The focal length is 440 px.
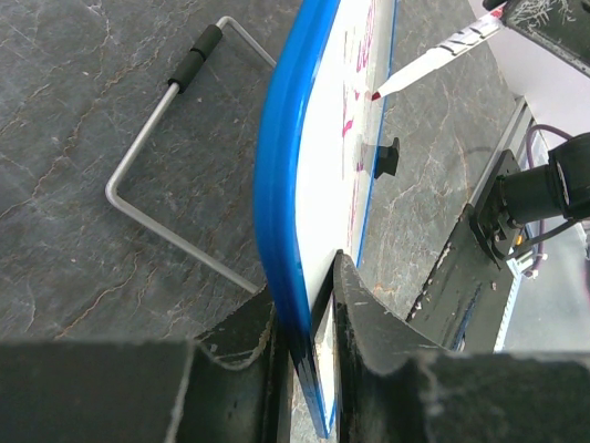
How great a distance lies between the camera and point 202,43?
0.26 meters

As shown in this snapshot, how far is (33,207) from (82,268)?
0.03 m

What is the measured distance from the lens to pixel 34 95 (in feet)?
0.65

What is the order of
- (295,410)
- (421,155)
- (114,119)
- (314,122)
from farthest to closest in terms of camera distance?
(421,155), (295,410), (114,119), (314,122)

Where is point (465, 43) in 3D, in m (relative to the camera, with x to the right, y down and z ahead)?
(0.079, -0.083, 0.194)

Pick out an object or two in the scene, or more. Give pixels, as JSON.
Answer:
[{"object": "wire stand", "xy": [144, 132]}]

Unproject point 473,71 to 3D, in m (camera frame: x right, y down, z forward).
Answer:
(0.251, -0.212, 0.591)

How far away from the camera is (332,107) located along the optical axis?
0.10 meters

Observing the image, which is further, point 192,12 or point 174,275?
point 192,12

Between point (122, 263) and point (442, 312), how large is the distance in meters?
0.28

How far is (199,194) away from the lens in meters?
0.24

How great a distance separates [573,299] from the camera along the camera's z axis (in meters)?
0.65

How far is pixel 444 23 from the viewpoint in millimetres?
559

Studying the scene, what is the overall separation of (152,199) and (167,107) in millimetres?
55

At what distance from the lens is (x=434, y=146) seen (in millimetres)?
451

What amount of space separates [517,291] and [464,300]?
5.42 inches

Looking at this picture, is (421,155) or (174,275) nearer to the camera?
(174,275)

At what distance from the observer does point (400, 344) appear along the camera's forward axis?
7.6 cm
